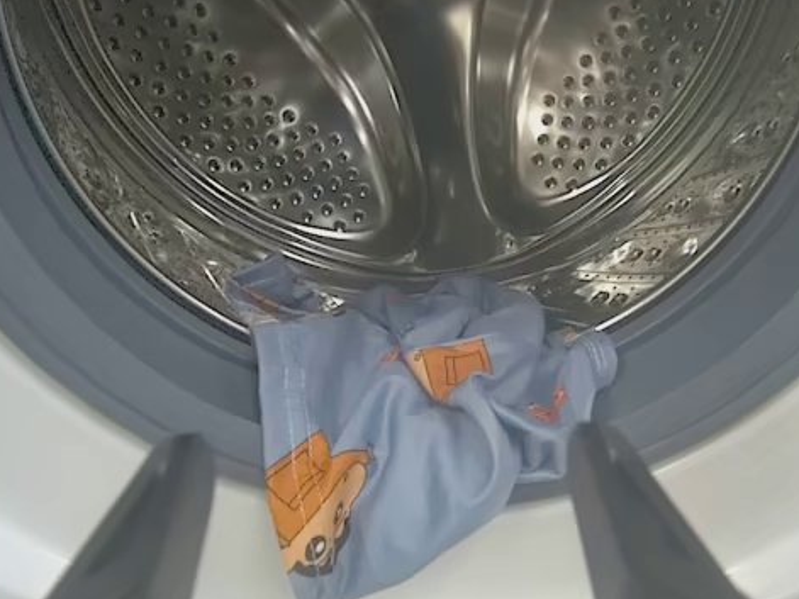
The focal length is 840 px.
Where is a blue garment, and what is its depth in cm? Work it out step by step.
Location: (424, 394)
Edge pixels: (265, 439), (615, 372)
Apparent size = sqrt((615 - 265)^2 + (439 - 372)^2) = 356 px
Physical size: about 13.2 cm
Depth = focal length * physical size / apparent size = 840 * 13.2 / 356 = 31.1 cm
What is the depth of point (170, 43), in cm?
56.4
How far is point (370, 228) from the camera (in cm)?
62.8
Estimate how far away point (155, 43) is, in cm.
56.5
